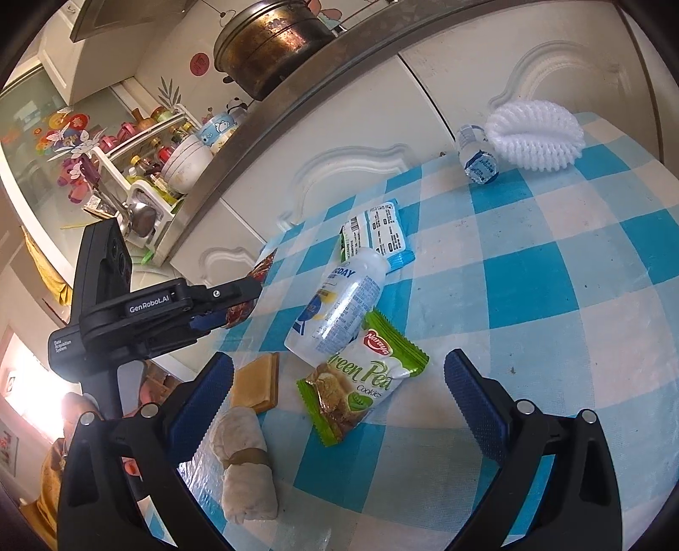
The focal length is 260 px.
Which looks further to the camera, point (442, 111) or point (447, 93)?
point (442, 111)

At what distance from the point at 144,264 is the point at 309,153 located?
0.72 metres

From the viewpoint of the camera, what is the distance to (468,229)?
19.2cm

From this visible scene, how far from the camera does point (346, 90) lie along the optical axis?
28.1cm

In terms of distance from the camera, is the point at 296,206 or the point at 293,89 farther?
the point at 296,206

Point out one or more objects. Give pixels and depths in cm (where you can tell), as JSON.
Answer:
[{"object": "bottle", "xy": [335, 303], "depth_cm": 18.6}, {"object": "foam net", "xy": [535, 136]}, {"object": "cookie wrapper", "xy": [361, 382], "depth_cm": 13.7}, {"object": "blue-checked table", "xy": [531, 263], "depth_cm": 13.5}]

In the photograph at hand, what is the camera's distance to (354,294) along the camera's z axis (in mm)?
186

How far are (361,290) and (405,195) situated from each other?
0.16 m

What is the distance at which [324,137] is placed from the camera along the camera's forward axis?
34.2cm

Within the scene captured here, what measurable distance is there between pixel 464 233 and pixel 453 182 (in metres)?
0.09

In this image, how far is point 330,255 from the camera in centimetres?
30.9

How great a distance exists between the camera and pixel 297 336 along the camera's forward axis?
19.3cm

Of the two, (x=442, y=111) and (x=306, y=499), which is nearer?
(x=306, y=499)

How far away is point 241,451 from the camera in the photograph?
0.14m

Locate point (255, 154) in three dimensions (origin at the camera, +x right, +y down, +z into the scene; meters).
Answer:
(-0.141, -0.207, 0.375)

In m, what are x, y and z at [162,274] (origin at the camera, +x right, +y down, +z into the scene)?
(-0.618, -0.019, 0.748)

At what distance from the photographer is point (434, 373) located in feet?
0.44

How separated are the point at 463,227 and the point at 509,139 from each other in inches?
3.52
